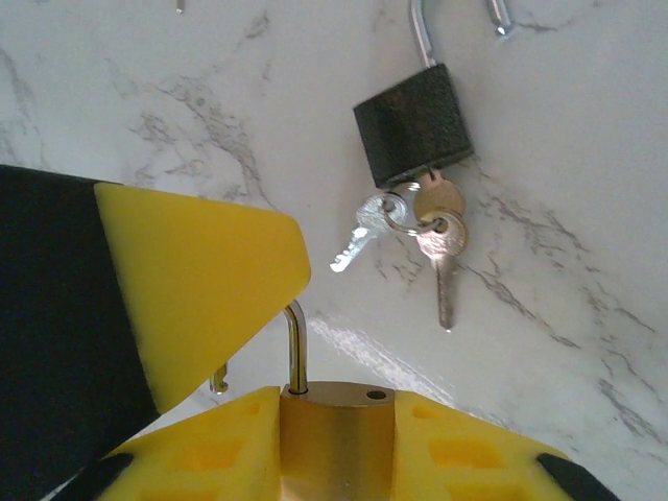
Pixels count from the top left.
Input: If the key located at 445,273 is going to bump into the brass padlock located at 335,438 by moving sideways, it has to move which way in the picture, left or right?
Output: left
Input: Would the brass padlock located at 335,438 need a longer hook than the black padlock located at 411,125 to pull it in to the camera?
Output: no
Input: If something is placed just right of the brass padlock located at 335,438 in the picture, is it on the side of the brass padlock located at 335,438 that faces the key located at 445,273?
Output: yes
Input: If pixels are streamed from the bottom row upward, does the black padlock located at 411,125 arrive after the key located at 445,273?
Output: yes
